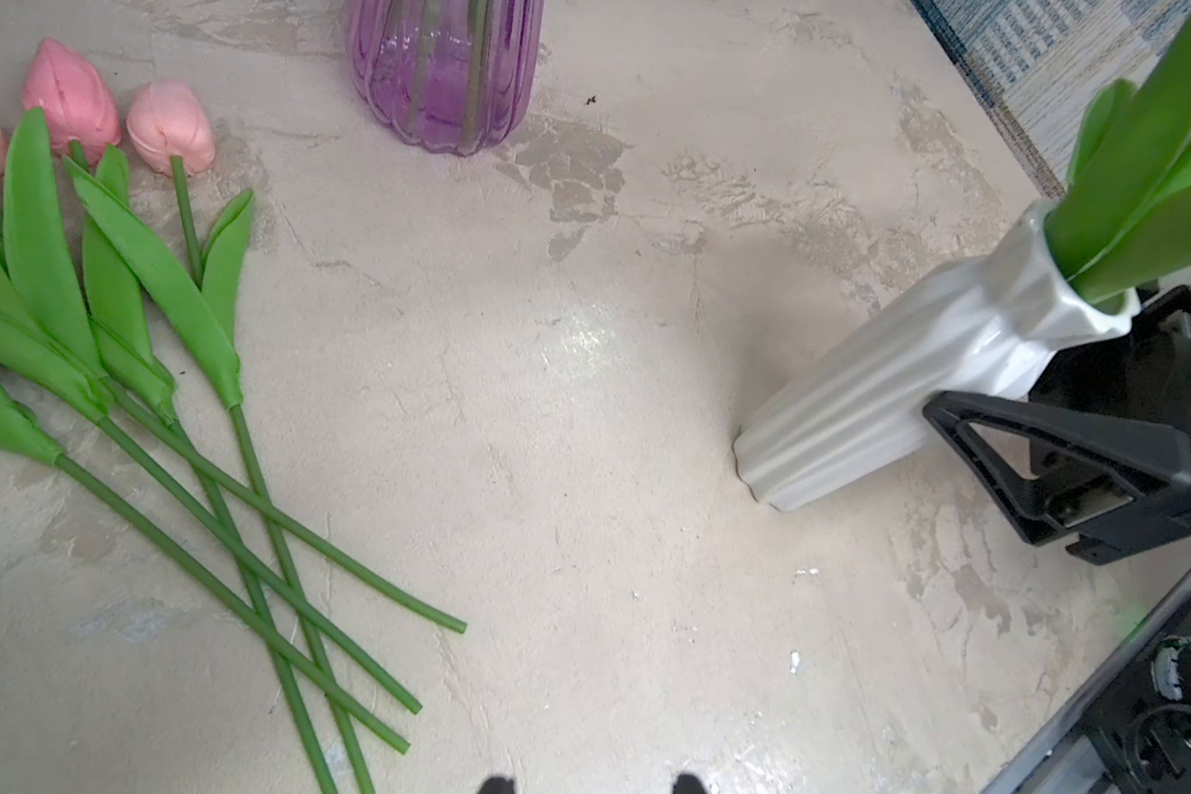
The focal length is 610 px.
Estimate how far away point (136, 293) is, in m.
0.262
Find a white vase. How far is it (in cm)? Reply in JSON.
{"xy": [979, 325], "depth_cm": 22.1}
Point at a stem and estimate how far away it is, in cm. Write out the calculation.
Position in the image: (70, 467)
Edges: (61, 457), (406, 749)
Size in the image = √((406 - 61)² + (749 - 457)²) = 452 px
True size ≈ 17.5 cm
Depth = focal length × true size / size in the image = 610 × 17.5 / 452 = 23.6 cm
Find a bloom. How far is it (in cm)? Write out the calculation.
Position in the image: (64, 84)
Edges: (47, 117), (101, 75)
Size in the image = √((101 - 47)² + (117 - 75)²) = 68 px
True size ≈ 2.9 cm
Depth = focal length × true size / size in the image = 610 × 2.9 / 68 = 26.0 cm
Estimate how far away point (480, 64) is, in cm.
32.1
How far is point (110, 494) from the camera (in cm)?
24.2
